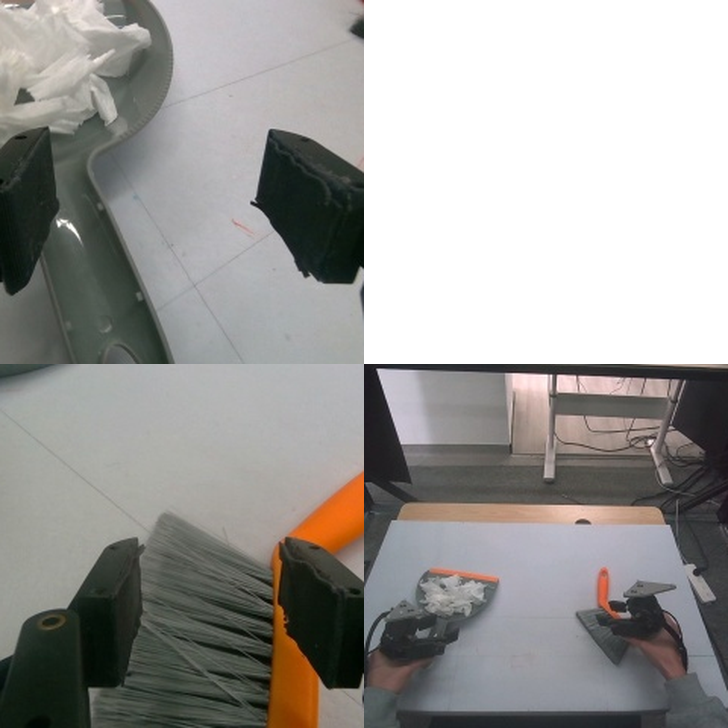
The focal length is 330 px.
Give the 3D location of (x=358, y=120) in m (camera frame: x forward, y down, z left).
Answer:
(0.246, -0.043, -0.121)

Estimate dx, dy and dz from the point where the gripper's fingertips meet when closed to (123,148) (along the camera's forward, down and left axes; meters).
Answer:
(0.064, -0.013, 0.021)

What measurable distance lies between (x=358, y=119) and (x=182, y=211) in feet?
0.520

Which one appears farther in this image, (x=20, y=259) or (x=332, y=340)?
(x=332, y=340)

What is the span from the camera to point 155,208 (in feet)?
0.528

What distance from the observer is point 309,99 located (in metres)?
0.241

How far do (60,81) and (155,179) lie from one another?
66 mm

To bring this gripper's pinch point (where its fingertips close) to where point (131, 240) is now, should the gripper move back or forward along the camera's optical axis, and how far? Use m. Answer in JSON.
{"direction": "forward", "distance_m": 0.042}

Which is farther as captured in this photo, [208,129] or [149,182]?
[208,129]

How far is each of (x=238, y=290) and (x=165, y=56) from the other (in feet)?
0.407

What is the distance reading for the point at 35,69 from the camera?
0.145 metres

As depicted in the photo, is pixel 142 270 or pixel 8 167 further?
pixel 142 270

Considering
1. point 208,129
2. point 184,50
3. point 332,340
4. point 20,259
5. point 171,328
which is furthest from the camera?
point 184,50

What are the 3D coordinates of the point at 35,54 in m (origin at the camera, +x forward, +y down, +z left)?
(0.148, -0.061, 0.070)

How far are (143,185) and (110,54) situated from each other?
0.070 meters

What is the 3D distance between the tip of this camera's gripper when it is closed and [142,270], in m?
0.058

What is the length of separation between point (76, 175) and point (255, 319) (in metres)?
0.101

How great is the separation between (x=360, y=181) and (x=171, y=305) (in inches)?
3.64

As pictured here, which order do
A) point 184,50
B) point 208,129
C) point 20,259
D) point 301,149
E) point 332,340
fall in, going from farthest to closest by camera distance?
point 184,50
point 208,129
point 332,340
point 301,149
point 20,259

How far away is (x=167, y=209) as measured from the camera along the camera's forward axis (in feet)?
0.534

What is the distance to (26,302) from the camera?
123mm

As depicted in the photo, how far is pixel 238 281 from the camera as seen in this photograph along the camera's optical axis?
0.158 metres

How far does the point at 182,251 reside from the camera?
155 millimetres

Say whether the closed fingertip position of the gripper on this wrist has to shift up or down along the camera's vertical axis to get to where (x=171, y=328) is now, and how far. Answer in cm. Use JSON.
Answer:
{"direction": "down", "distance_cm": 6.5}

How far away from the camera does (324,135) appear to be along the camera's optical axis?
227 mm

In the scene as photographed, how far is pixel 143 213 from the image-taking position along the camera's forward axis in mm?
158

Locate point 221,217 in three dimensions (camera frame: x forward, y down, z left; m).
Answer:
(0.171, 0.018, -0.020)
